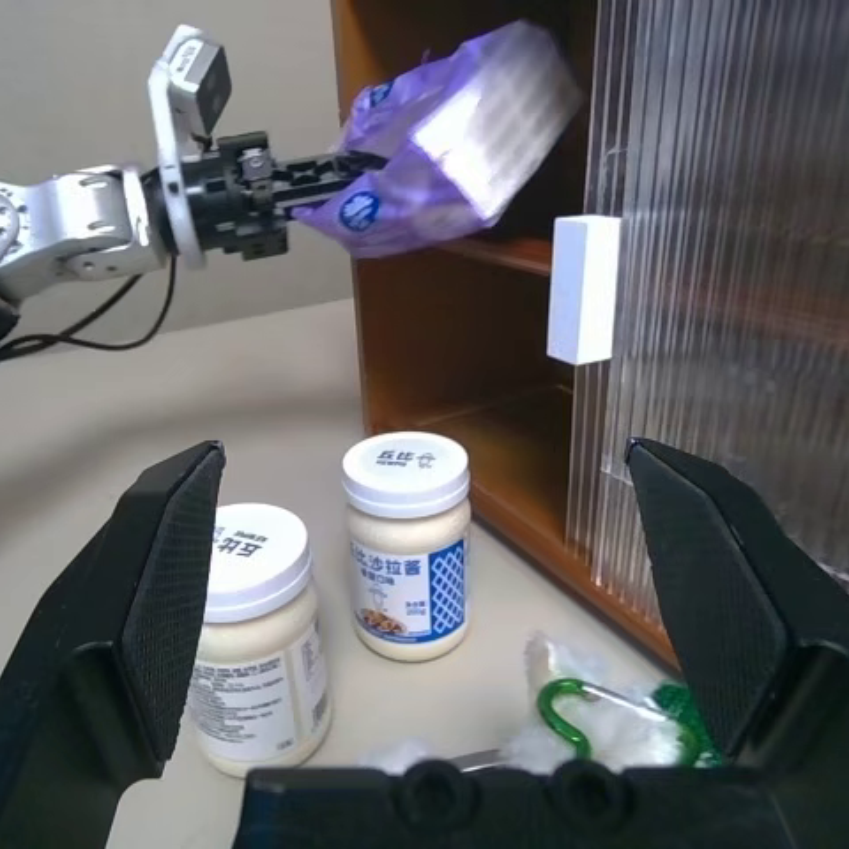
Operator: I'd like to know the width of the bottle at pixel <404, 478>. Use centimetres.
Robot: roughly 4.9 centimetres
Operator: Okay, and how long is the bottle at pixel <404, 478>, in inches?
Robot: roughly 3.9 inches
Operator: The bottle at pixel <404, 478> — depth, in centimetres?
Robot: roughly 28.1 centimetres
